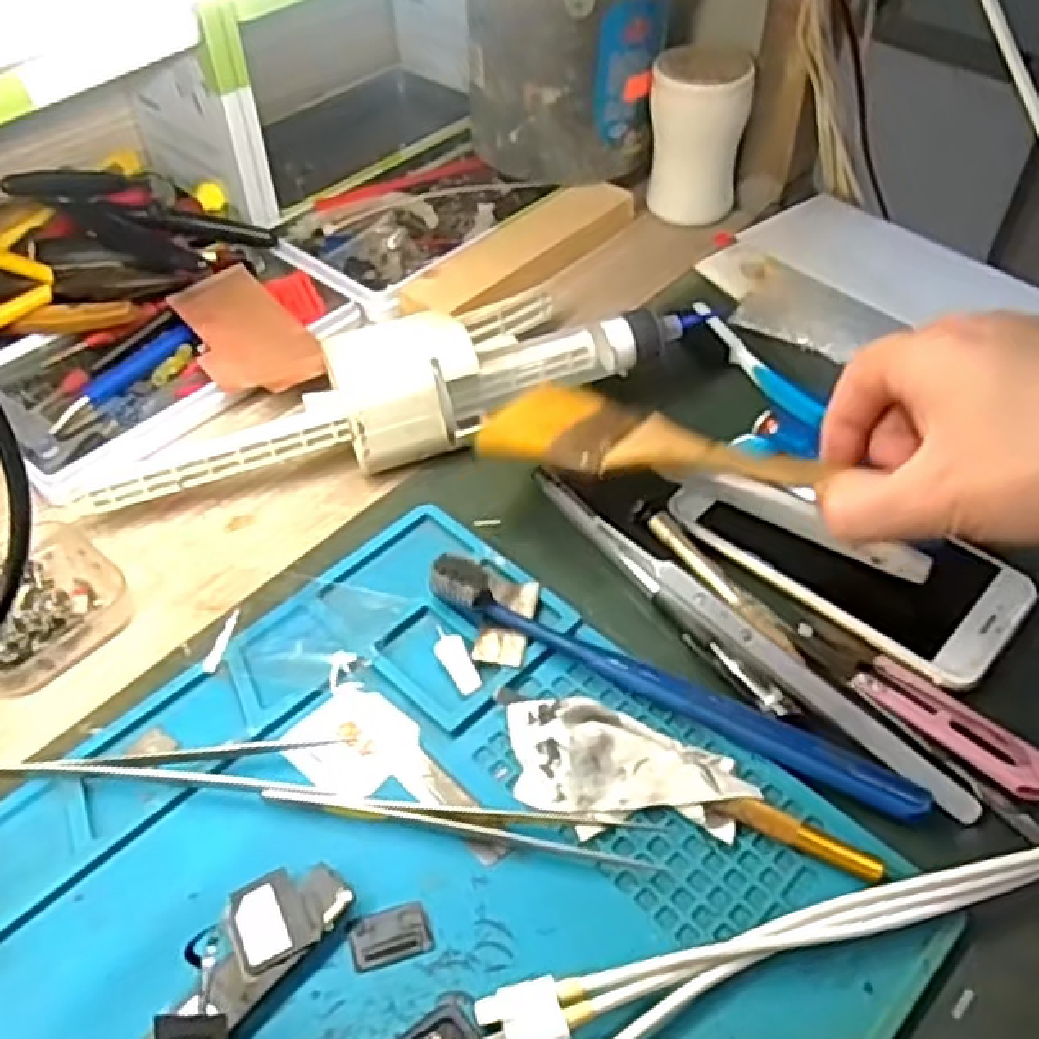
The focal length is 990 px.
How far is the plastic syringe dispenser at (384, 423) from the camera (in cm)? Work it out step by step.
Edge pixels: (70, 501), (695, 319)
True span parallel to the image plane ≈ 28.2 cm
Span in pixels = √((695 − 70)² + (501 − 319)²) = 651 px
Distance from the camera = focal length × true span / span in pixels = 990 × 28.2 / 651 = 42.9 cm
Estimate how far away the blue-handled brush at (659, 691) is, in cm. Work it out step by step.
Edge pixels: (432, 571), (923, 817)
True span parallel to the image plane ≈ 19.2 cm
Span in pixels = √((923 − 432)² + (817 − 571)²) = 549 px
Distance from the camera = focal length × true span / span in pixels = 990 × 19.2 / 549 = 34.6 cm
